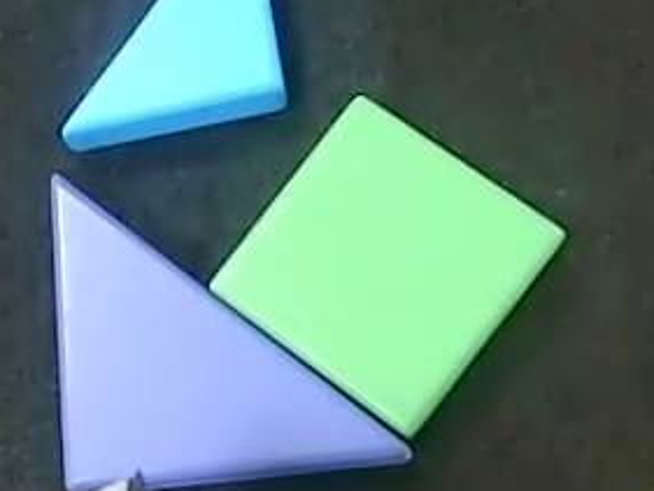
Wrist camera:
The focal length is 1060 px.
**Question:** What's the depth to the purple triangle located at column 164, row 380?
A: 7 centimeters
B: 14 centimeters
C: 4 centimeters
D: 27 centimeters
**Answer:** B: 14 centimeters

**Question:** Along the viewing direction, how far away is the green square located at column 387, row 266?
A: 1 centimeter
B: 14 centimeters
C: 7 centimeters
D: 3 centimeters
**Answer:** B: 14 centimeters

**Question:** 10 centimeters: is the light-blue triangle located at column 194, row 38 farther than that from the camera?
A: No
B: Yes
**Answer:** B: Yes

